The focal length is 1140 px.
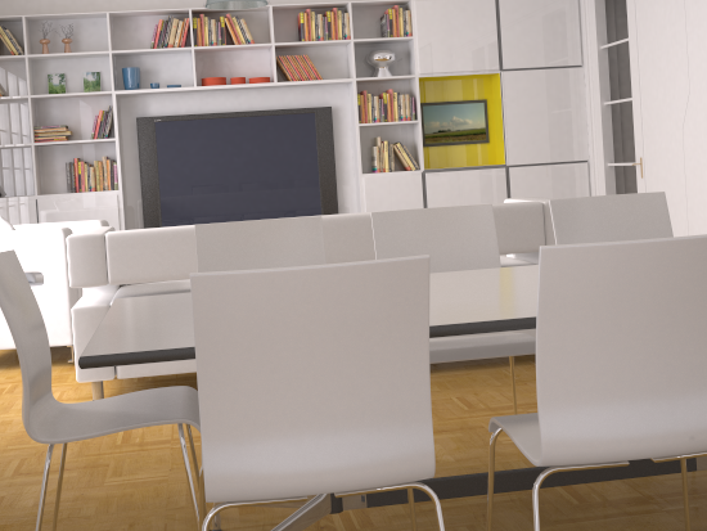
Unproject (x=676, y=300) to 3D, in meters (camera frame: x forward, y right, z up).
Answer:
(2.36, 0.67, -0.07)

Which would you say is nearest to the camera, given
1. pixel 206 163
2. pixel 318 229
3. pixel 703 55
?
pixel 318 229

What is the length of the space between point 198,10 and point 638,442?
25.3 feet

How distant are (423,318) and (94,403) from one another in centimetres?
146

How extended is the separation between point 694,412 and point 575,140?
7.67 m

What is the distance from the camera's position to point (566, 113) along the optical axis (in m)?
9.84

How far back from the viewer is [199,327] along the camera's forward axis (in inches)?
88.5

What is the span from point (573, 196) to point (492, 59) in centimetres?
139

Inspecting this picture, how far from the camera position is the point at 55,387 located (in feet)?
20.6

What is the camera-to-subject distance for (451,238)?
14.2ft

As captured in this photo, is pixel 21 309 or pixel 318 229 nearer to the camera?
pixel 21 309

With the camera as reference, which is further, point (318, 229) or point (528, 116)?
point (528, 116)

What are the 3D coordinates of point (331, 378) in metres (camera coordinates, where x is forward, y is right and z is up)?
(2.30, -0.04, -0.23)

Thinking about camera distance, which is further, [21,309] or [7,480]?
[7,480]

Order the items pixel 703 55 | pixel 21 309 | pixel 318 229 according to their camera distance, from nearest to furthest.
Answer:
1. pixel 21 309
2. pixel 318 229
3. pixel 703 55

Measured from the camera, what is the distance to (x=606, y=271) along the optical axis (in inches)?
90.9

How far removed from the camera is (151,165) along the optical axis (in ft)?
31.5

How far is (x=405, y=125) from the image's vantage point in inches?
392

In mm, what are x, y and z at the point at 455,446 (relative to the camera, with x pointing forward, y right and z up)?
(4448, 395, -697)

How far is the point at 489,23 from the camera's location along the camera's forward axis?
9.68m

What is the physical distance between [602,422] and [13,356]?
19.0ft

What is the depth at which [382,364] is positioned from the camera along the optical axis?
232cm

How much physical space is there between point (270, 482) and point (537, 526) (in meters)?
0.59
